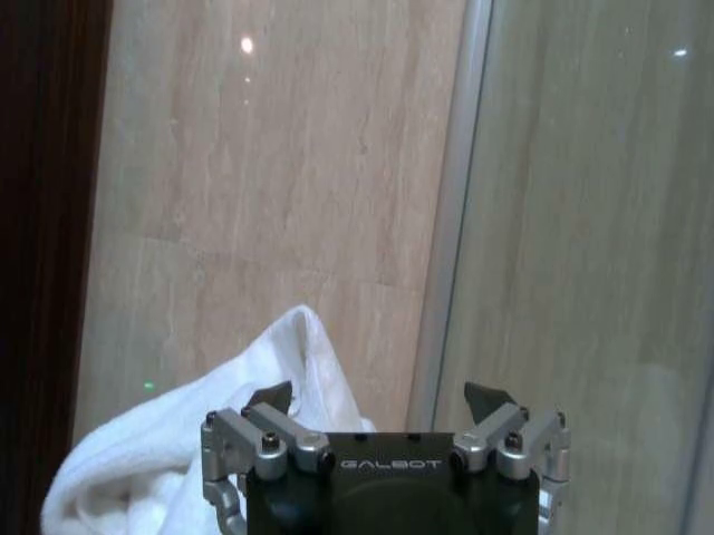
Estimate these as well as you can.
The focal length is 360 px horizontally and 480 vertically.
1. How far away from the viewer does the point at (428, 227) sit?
Estimated at 24.1 in.
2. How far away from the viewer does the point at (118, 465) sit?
Estimated at 11.7 in.
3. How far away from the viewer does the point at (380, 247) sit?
Estimated at 23.2 in.
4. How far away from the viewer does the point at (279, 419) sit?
Estimated at 5.6 in.
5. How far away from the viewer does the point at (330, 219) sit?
Estimated at 22.1 in.
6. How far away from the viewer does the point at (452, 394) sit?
Estimated at 22.1 in.
